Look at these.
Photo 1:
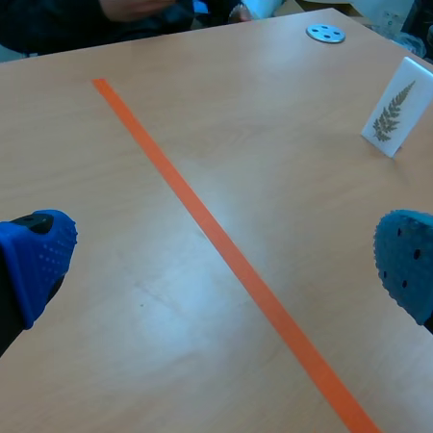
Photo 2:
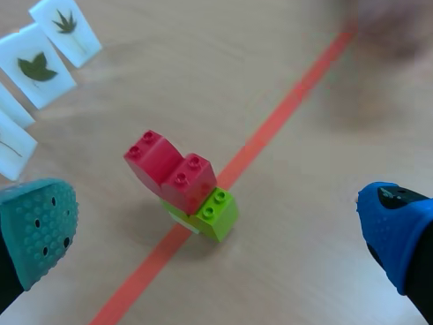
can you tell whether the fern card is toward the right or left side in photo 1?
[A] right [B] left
[A]
